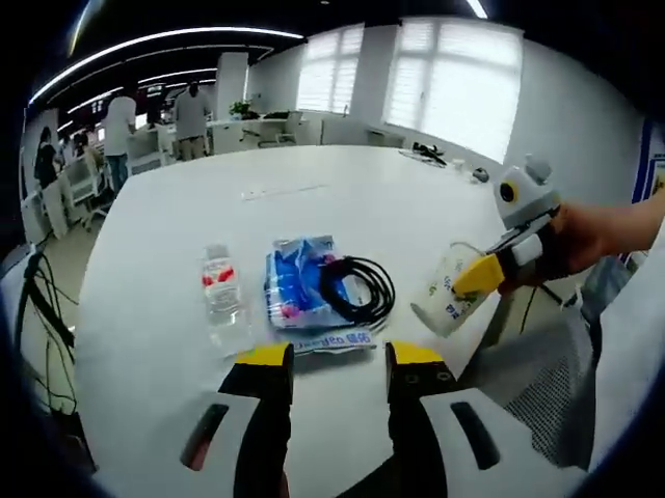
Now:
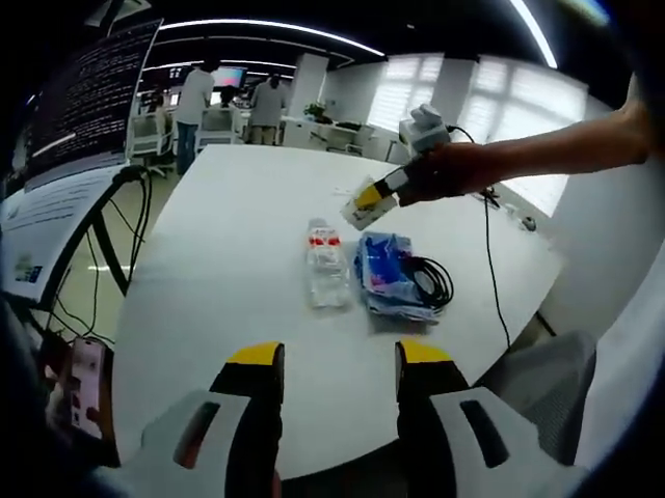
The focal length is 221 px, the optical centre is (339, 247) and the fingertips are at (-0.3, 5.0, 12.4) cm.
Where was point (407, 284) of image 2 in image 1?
[322, 309]
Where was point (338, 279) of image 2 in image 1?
[240, 319]
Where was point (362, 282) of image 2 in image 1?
[270, 316]
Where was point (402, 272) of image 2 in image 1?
[320, 288]
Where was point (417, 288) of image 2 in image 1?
[340, 307]
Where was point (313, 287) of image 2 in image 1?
[214, 337]
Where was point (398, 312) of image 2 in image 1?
[315, 349]
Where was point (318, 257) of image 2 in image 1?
[215, 298]
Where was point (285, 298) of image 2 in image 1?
[196, 353]
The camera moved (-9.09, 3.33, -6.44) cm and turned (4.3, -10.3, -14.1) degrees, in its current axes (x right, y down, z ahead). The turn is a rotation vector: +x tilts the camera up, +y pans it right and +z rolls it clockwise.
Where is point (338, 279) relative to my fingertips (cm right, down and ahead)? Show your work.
Same point in image 1: (240, 319)
Lens distortion: too large to triangulate
Depth: about 31.8 cm
Right of the camera = (x - centre x) * depth / focal length = (338 - 339) * 31.8 / 221 = -0.1 cm
Down from the camera = (y - centre y) * depth / focal length = (279 - 247) * 31.8 / 221 = 4.6 cm
From the fingertips = (right, down, depth) - fingertips = (-0.1, 4.6, 31.8) - (-0.3, 5.0, 12.4) = (0.2, -0.4, 19.4) cm
Between the fingers? no
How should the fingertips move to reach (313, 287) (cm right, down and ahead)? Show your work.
Same point in image 1: (214, 337)
Lens distortion: too large to triangulate
Depth: about 30.7 cm
Right of the camera: about -3.7 cm
Down from the camera: about 5.7 cm
From the fingertips = (right, down, depth) - fingertips = (-3.7, 5.7, 30.7) - (-0.3, 5.0, 12.4) = (-3.4, 0.7, 18.3) cm
Between the fingers? no
